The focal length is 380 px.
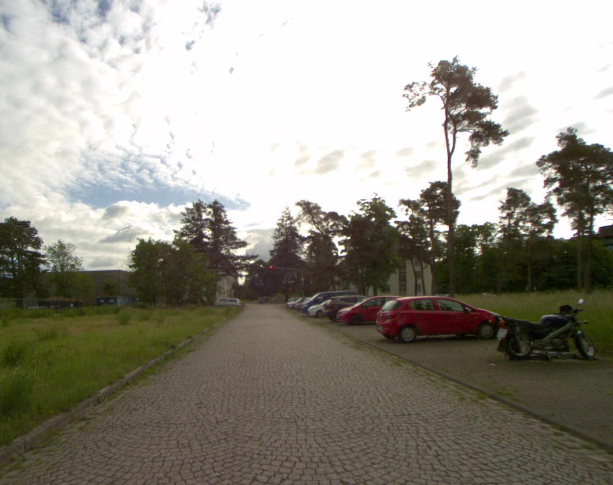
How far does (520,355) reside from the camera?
845cm

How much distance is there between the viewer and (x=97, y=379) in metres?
6.54

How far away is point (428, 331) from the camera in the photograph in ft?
40.0

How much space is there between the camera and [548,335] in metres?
8.60

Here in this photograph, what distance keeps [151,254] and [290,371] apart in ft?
152

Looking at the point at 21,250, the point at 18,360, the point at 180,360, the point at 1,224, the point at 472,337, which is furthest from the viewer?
the point at 1,224

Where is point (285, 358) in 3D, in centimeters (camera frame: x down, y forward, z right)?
(307, 966, -60)

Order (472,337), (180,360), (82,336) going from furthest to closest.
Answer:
(82,336) > (472,337) > (180,360)

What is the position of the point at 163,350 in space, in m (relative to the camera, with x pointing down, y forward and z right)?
(3.19, 10.53, -4.32)

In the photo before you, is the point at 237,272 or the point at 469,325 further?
the point at 237,272

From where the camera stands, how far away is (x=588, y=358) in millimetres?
8761

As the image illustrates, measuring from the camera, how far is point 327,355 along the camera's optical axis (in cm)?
1044

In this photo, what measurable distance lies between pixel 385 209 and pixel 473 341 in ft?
181

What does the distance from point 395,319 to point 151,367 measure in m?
7.50

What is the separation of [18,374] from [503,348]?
10018mm

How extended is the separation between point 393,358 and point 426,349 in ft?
7.59

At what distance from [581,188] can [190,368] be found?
53.1 m

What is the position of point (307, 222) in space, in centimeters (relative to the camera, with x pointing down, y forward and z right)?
(-344, 7115, -40)

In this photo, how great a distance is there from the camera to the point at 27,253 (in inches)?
2653

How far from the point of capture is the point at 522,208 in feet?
261

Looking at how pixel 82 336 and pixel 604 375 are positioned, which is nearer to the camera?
pixel 604 375

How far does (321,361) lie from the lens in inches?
367

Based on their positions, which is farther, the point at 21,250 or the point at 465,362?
the point at 21,250
